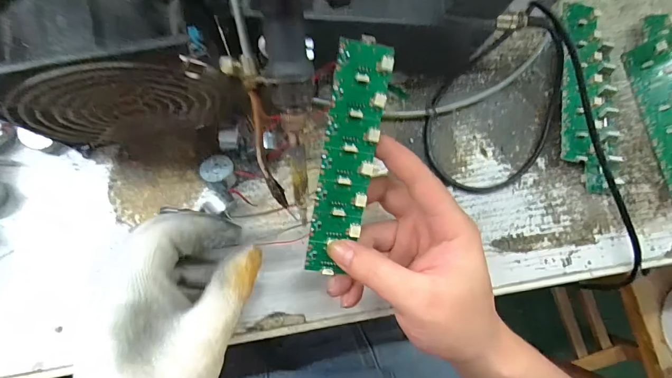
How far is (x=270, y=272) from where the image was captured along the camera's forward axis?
0.905 ft

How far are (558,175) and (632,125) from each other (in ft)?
0.270

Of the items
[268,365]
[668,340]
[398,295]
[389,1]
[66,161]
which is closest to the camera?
[398,295]

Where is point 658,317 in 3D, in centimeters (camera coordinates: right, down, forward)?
(52.4, 20.9, 61.9)

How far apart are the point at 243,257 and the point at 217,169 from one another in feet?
0.272

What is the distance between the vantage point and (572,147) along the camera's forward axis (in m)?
0.302

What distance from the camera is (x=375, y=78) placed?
216 millimetres

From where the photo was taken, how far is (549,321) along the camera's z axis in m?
0.907

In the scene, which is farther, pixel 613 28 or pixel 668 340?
pixel 668 340

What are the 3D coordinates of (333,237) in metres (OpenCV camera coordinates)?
(-0.001, 0.030, 0.236)

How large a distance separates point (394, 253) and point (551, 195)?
0.150 m

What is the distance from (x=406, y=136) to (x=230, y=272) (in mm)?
174

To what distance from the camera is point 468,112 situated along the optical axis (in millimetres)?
313

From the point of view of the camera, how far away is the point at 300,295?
0.278 m

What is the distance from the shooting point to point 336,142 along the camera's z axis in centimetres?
22.4

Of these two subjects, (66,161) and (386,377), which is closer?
(66,161)

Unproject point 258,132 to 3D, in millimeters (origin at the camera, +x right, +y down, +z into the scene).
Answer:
(-39, -28, 191)

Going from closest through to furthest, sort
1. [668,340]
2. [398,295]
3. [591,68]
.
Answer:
1. [398,295]
2. [591,68]
3. [668,340]

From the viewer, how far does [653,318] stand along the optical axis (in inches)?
24.45

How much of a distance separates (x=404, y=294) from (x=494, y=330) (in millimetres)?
64

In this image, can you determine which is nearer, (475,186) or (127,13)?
(127,13)

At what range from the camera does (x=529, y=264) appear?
0.981 feet

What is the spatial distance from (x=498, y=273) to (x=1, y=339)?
0.352m
